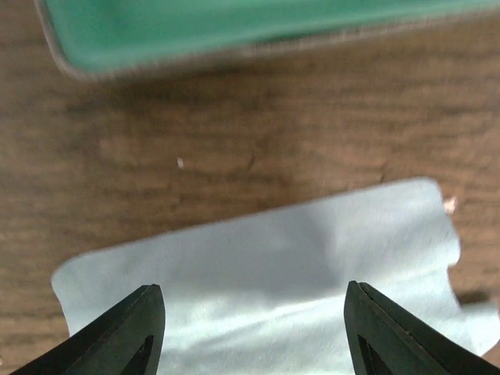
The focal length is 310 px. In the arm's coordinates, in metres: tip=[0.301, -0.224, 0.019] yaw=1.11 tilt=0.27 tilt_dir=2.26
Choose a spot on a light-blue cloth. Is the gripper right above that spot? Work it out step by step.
Light-blue cloth: at (258, 265)
Where the gripper would land: (251, 283)
Gap right in the image ≈ 0.002 m
Gap up in the image ≈ 0.007 m
Image right, in the arm's axes = (cos(yaw), sin(yaw)) = (cos(1.11), sin(1.11)) = (0.445, 0.896)
Image up, in the arm's axes = (-sin(yaw), cos(yaw)) = (-0.896, 0.445)
Move = gap right × image right + gap up × image up = 0.002 × (0.445, 0.896) + 0.007 × (-0.896, 0.445) = (-0.005, 0.005) m
Goal = tip + move = (0.301, -0.224) + (-0.005, 0.005) = (0.296, -0.219) m
Length of the move = √((-0.005)² + 0.005²) = 0.007 m
Lined up (within 0.02 m)? 0.007 < 0.02, so yes
